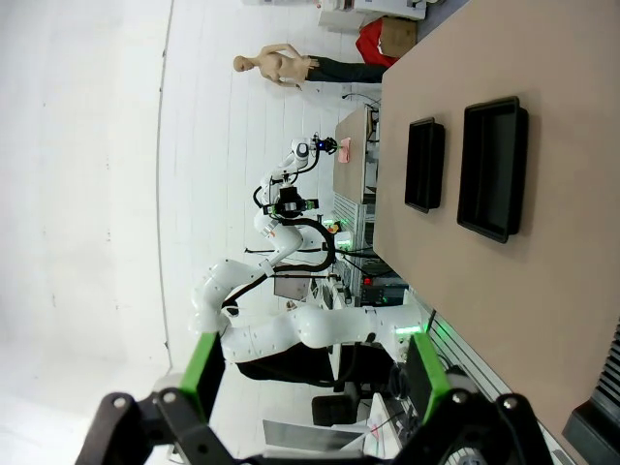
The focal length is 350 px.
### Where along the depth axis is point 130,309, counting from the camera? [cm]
Roughly 356.8cm.

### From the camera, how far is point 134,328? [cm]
About 362.4cm.

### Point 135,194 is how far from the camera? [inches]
Looks like 131.1in.

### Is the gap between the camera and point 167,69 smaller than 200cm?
No

